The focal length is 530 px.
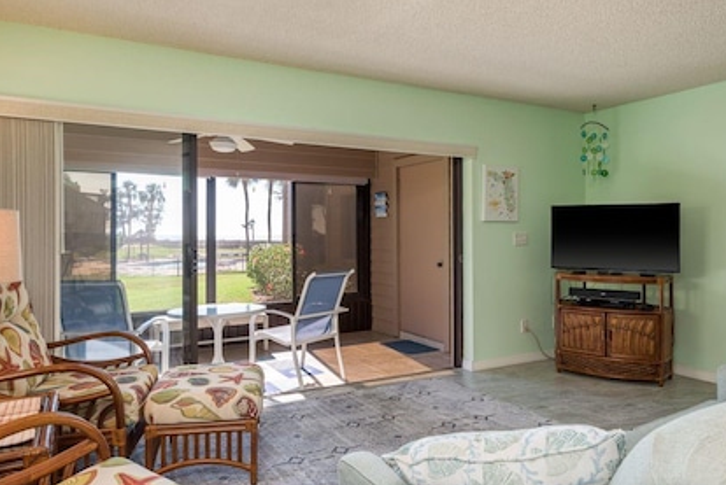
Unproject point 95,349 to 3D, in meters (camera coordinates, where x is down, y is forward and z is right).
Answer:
(0.66, 3.32, -1.67)

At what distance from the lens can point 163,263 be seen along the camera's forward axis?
3571 mm

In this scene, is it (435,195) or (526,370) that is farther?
(435,195)

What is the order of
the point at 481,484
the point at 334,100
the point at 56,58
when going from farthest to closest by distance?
1. the point at 334,100
2. the point at 56,58
3. the point at 481,484

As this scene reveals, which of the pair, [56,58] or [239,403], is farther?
[56,58]

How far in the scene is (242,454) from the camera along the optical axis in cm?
286

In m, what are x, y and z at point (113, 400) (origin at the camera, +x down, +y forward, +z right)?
(0.69, 2.33, -1.09)

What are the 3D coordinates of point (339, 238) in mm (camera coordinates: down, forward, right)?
(-50, 6600, -296)

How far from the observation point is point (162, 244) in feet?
11.6

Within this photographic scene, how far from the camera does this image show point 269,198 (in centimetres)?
622

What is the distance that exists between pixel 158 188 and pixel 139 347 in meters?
1.03

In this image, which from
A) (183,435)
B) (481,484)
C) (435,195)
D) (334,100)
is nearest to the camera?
(481,484)

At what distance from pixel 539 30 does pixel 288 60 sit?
5.43 ft

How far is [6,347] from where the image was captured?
93.7 inches

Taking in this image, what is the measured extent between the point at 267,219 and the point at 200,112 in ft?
9.09

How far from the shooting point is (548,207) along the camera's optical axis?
5113 mm

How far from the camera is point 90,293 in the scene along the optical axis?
10.8 feet

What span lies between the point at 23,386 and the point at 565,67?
3814 millimetres

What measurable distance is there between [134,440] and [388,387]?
204 centimetres

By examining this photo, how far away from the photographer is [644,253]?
4300 mm

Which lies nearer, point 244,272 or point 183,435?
point 183,435

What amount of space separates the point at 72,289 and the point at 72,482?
193 cm

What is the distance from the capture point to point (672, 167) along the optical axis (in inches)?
181
